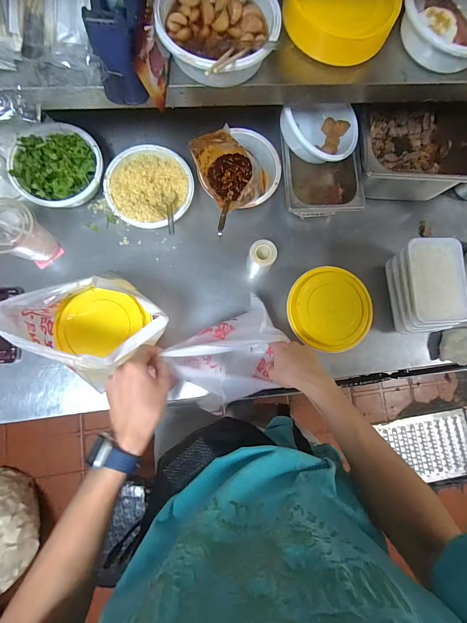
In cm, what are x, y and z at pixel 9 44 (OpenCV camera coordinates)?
(-30.2, -36.2, 43.6)

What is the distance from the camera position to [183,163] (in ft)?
2.090

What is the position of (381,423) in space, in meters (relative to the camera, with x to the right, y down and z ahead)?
(0.716, 0.536, 1.454)

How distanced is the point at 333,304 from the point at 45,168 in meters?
0.628

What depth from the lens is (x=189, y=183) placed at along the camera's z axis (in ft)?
2.111

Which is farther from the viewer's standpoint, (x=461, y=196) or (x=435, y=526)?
(x=461, y=196)

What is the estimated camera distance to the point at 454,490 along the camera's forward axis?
1425mm

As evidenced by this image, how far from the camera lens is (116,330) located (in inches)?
23.12

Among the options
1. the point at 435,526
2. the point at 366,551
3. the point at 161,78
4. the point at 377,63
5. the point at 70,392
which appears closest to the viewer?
the point at 366,551

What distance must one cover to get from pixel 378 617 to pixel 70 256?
0.723 m

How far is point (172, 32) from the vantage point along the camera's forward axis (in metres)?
0.439

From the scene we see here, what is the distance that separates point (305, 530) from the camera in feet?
1.001

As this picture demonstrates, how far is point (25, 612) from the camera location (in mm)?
316

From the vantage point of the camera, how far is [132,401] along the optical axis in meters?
0.414

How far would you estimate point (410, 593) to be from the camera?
9.65 inches

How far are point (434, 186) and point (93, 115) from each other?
0.773 m

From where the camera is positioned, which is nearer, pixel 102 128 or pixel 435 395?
pixel 102 128

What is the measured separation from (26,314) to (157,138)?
0.461 metres

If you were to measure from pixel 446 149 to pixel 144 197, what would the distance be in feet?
2.218

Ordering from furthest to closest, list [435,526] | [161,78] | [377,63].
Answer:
[377,63]
[161,78]
[435,526]

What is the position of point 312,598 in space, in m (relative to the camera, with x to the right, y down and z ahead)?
(0.061, 0.217, 0.235)

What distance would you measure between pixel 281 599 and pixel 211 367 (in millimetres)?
361
